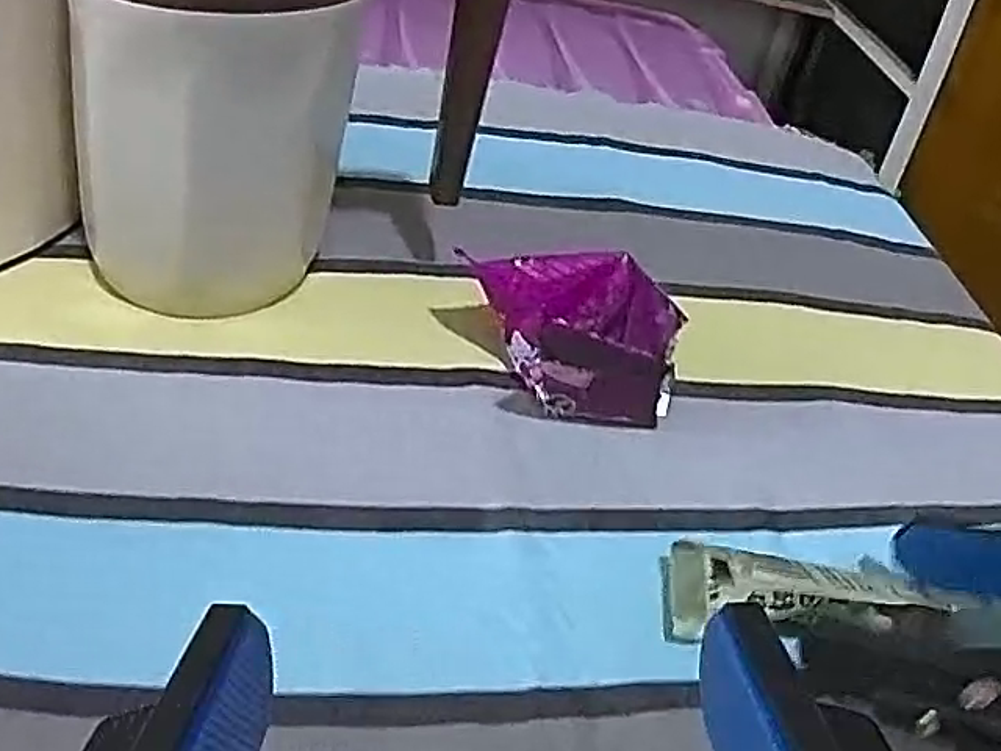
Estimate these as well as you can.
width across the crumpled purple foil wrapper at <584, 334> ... 4.9 cm
